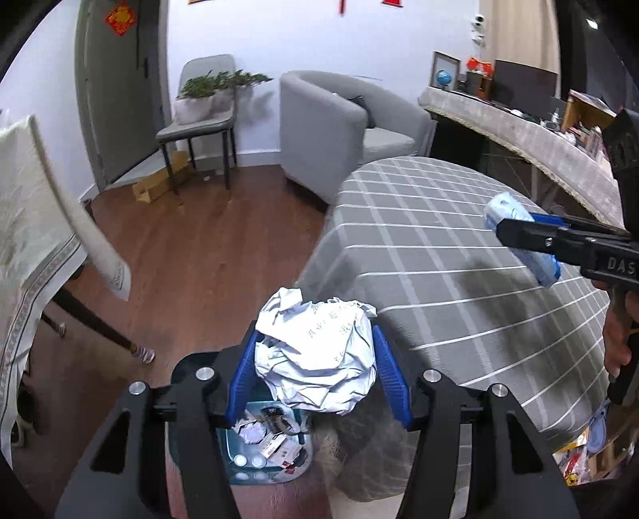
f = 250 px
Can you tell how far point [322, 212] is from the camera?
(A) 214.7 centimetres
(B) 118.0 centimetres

(B) 118.0 centimetres

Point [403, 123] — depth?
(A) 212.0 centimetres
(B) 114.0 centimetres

(B) 114.0 centimetres

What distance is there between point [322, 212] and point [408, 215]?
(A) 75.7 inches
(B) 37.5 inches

(B) 37.5 inches

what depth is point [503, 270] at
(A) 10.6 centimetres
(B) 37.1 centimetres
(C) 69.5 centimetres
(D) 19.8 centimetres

(D) 19.8 centimetres

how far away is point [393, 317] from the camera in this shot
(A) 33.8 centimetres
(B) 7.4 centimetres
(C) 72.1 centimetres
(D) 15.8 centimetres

(D) 15.8 centimetres

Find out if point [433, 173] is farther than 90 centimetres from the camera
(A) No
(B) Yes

(A) No

